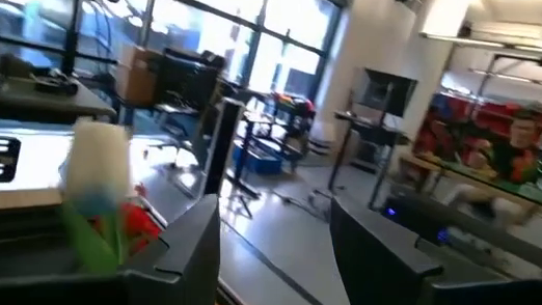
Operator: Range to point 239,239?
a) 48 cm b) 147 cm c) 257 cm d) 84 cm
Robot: c
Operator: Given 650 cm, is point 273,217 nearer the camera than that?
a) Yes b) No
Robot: a
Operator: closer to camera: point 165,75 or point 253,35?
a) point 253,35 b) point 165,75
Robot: b
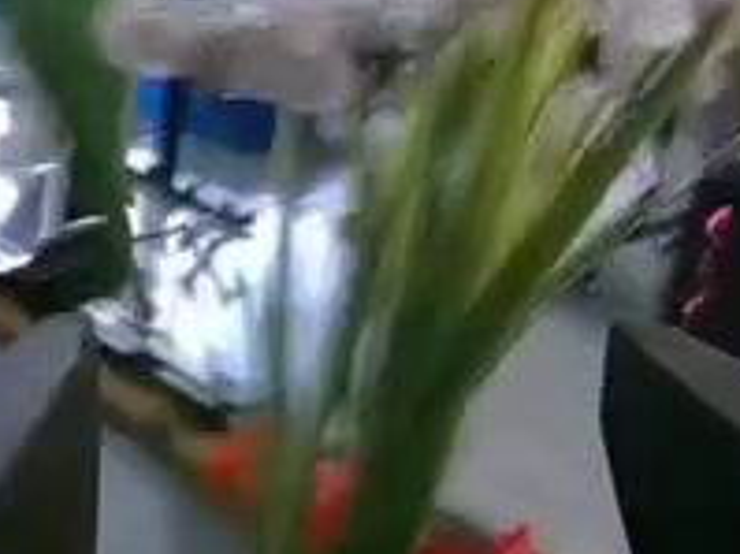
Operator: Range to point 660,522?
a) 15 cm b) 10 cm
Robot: b
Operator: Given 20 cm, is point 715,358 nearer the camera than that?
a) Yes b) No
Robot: a
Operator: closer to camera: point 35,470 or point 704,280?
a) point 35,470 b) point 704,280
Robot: a
